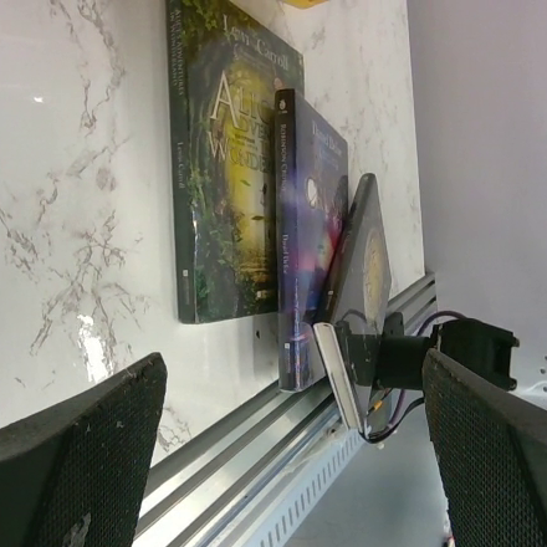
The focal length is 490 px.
Operator: In the approach direction, what's the distance between the fingertips and the book at x=310, y=149?
a: 1044 mm
b: 243 mm
c: 642 mm
d: 395 mm
Robot: b
Operator: Is the book at x=310, y=149 further left than the gripper is?
a: No
b: Yes
Robot: a
